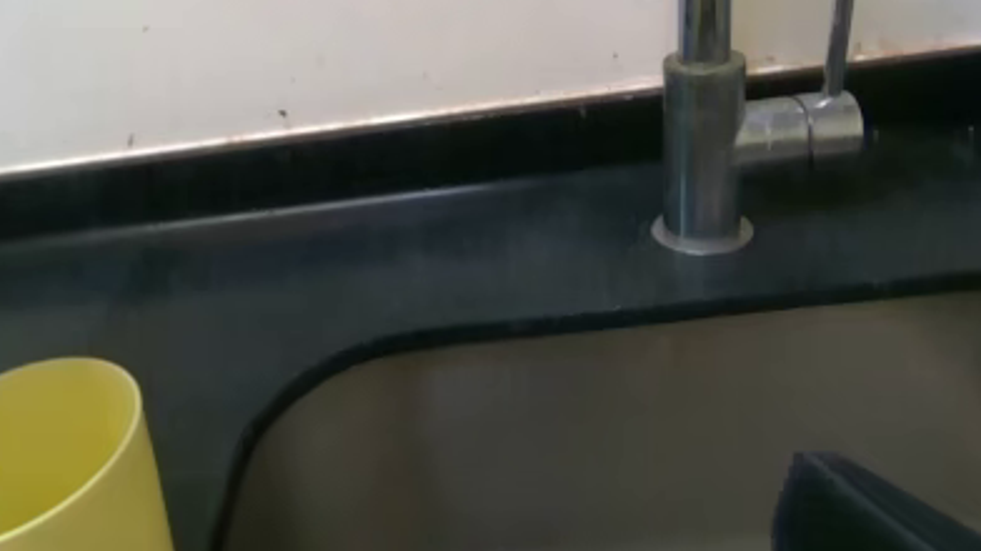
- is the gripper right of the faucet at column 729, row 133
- No
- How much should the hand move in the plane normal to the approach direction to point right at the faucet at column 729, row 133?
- 15.4 cm to the right, 7.8 cm down
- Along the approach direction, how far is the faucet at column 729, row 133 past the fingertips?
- 27.3 cm
